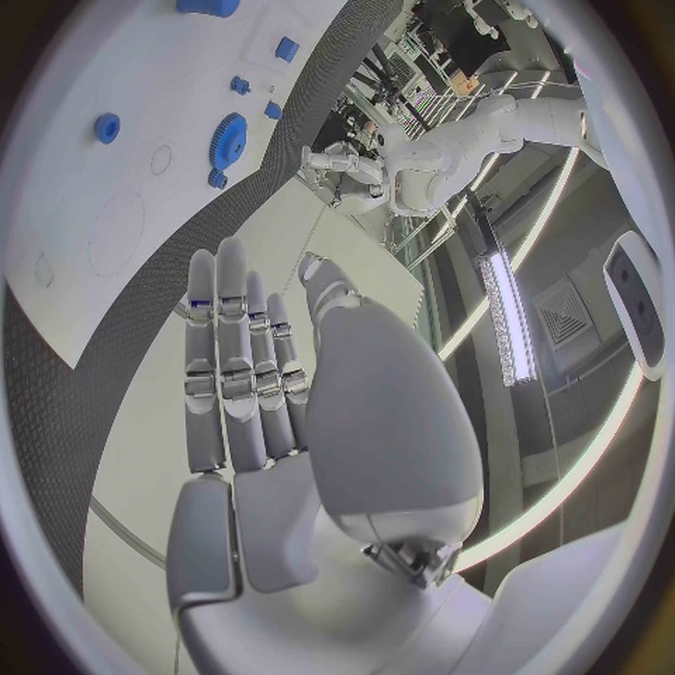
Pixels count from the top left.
which is nearer, the spot at (491, 345) or the spot at (318, 232)
Tell me briefly.
=> It looks like the spot at (318, 232) is nearer.
which is nearer, the spot at (281, 176) or the spot at (395, 273)
Tell me briefly.
=> It looks like the spot at (281, 176) is nearer.
which is nearer, the spot at (373, 294) or the spot at (454, 280)
Tell me briefly.
=> It looks like the spot at (373, 294) is nearer.
Depth to the spot at (186, 190), please. Tell me briefly.
=> It's 0.16 m away.
What distance separates the spot at (373, 294) from the spot at (395, 273)? Tell me briefly.
=> About 0.24 m.
Give me the direct distance from the spot at (186, 190) to the spot at (491, 345). Tell me briefly.
=> 2.74 m or so.
